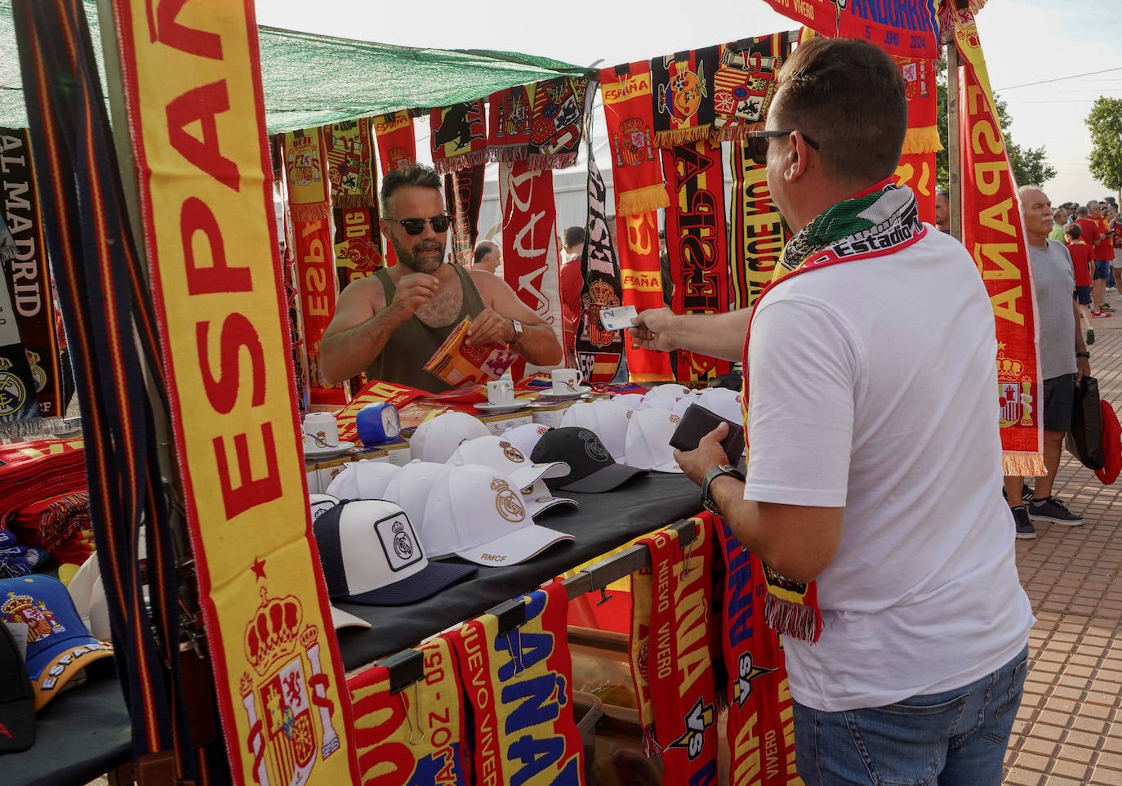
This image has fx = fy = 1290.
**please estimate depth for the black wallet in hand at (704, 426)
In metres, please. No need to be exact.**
2.37 m

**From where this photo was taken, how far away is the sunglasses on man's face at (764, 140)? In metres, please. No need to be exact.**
2.13 m

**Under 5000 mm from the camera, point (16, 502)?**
yes

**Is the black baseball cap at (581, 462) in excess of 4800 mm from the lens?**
no

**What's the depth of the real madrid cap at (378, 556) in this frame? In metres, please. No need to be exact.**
2.19 m

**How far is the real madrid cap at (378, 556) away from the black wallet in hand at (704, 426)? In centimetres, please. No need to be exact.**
64 cm

